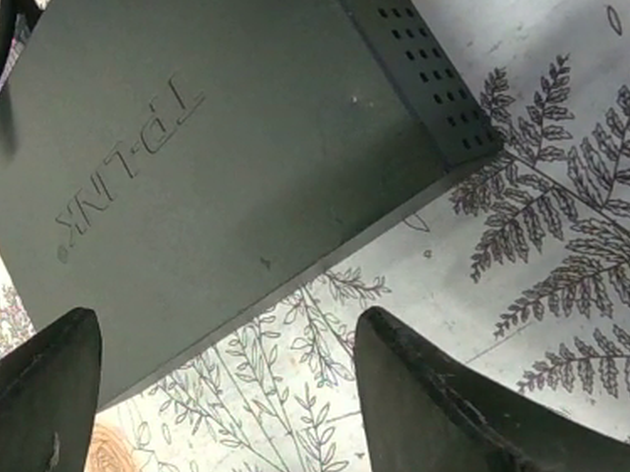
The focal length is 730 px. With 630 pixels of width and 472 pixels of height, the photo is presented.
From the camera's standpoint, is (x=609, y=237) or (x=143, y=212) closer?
(x=609, y=237)

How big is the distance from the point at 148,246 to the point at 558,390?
0.335 ft

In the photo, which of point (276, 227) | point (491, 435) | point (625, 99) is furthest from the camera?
point (276, 227)

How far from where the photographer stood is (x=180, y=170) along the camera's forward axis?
0.173 m

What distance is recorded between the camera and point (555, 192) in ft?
0.476

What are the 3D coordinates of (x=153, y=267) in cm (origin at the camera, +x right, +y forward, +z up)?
(-4.3, 18.7, -0.8)

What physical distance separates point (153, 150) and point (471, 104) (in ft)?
0.253

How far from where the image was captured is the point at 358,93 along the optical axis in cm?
13.8

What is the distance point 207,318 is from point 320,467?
2.23 inches

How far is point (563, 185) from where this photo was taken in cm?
14.3

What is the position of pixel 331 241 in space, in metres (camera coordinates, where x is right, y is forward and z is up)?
(0.003, 0.149, -0.001)

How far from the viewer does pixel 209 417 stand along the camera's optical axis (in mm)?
227

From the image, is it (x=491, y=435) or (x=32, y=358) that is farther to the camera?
(x=32, y=358)

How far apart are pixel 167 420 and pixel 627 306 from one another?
0.155m

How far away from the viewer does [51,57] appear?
0.195m

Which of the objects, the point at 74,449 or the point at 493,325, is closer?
the point at 74,449

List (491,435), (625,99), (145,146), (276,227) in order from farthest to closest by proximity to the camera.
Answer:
(145,146)
(276,227)
(625,99)
(491,435)

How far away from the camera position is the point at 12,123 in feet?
0.705

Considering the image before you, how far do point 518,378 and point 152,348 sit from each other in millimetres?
95

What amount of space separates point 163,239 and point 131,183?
17 mm

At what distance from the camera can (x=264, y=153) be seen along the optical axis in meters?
0.156

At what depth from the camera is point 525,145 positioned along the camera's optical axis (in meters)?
0.146

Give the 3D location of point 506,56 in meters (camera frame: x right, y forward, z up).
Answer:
(0.036, 0.145, 0.035)
